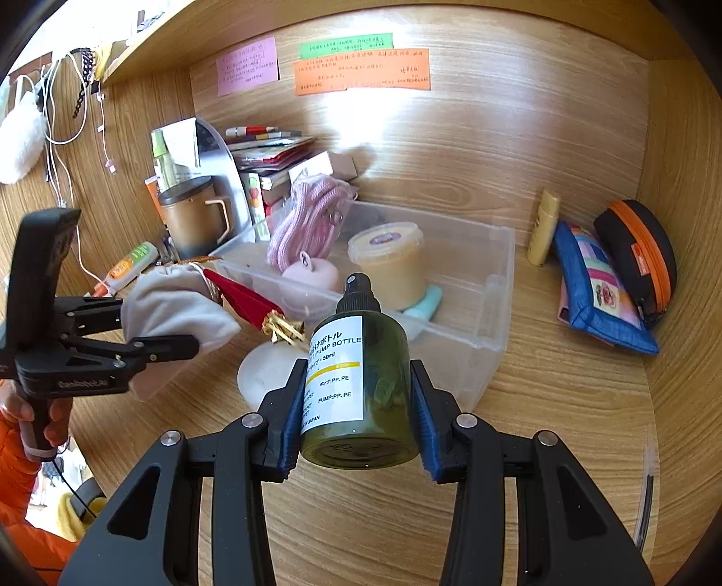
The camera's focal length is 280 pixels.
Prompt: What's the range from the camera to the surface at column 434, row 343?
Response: 6.3 in

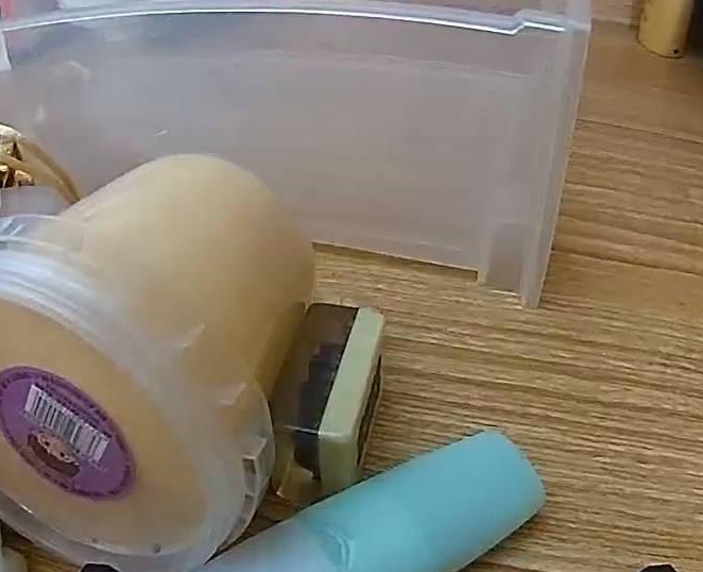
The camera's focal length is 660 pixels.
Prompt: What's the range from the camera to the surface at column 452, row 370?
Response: 6.1 in

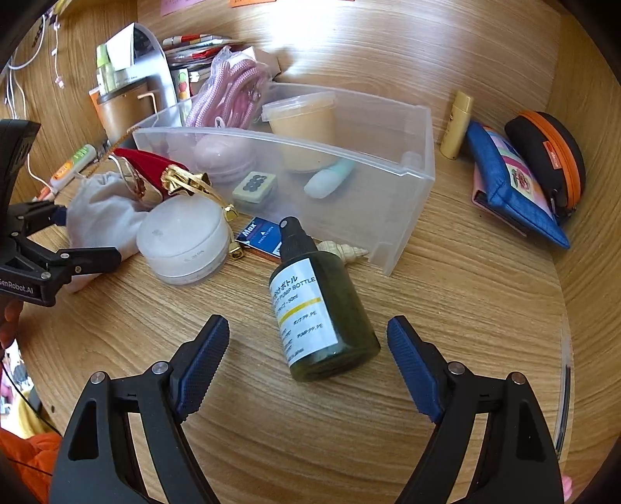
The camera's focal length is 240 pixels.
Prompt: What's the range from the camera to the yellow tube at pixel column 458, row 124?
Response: 9.2 in

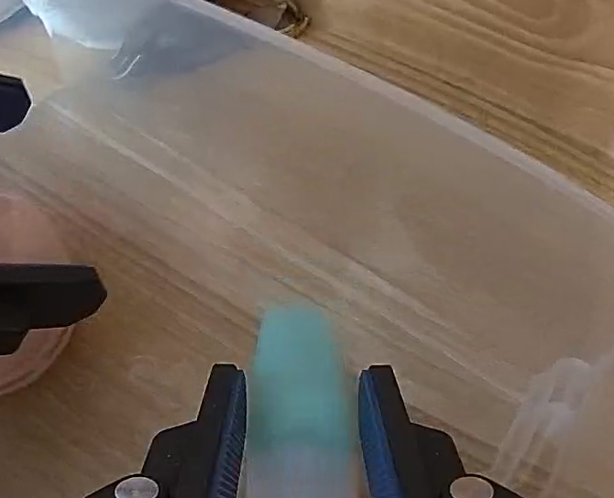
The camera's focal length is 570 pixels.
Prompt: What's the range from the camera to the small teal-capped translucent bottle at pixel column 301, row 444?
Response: 4.4 in

